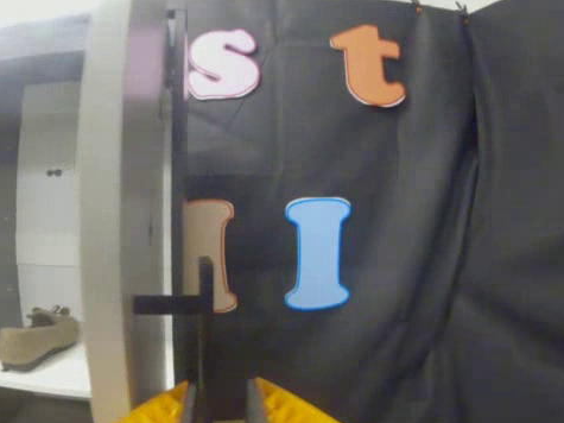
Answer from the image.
the tan suede shoe z-depth (centimetres)	48.5
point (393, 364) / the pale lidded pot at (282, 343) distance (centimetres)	Can't see any pale lidded pot
point (297, 271) depth estimate (centimetres)	88.2
